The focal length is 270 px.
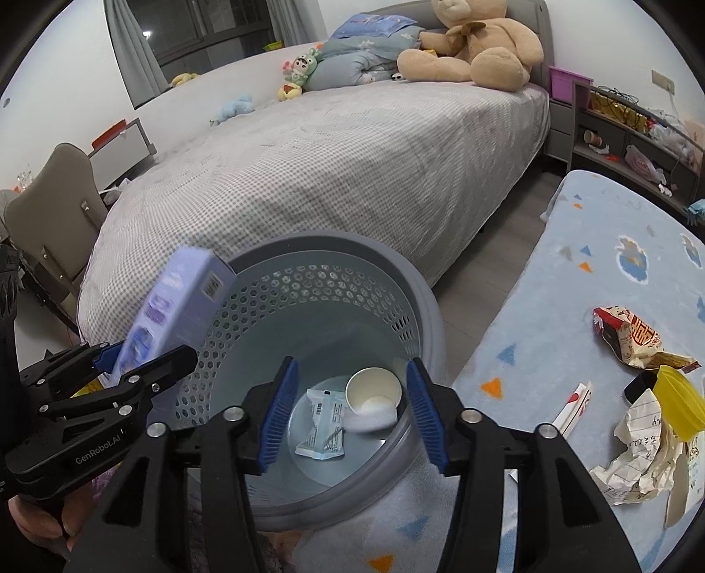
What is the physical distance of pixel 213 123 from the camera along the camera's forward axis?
123.9 cm

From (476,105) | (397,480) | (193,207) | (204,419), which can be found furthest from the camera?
(476,105)

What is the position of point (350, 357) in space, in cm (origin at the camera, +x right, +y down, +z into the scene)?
(-0.5, 8.7, 37.3)

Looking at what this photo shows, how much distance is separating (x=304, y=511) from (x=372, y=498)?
36 millimetres

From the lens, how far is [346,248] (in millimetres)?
252

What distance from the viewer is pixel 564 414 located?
12.7cm

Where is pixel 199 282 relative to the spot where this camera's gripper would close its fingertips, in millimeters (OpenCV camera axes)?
(-95, -44, 17)

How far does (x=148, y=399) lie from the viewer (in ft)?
0.323

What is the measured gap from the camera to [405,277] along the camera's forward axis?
196 millimetres

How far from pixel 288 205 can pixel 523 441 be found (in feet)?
1.074

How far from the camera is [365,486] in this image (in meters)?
0.111

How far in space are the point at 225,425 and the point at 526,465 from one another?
0.313ft

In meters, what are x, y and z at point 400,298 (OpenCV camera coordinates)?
(0.038, 0.003, 0.220)

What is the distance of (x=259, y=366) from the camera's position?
346 millimetres

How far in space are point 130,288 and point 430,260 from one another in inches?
22.09

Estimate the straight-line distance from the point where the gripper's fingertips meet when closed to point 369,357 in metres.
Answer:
0.232

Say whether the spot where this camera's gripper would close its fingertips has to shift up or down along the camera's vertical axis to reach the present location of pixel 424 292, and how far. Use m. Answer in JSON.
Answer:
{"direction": "up", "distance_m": 0.039}

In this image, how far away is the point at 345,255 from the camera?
25.9 cm

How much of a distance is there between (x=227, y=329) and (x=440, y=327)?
0.804 feet

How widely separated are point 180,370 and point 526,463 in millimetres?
172

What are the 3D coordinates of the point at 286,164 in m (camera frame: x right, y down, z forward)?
(-0.090, -0.175, 0.325)

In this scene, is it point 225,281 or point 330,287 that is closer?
point 225,281

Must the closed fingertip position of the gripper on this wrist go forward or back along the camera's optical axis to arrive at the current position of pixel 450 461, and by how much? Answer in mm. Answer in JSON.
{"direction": "back", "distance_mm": 67}

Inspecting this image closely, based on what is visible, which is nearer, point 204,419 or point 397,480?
point 397,480

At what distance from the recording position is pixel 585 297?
0.583ft

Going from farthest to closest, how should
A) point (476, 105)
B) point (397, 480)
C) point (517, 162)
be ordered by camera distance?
point (517, 162)
point (476, 105)
point (397, 480)

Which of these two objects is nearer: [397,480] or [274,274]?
[397,480]
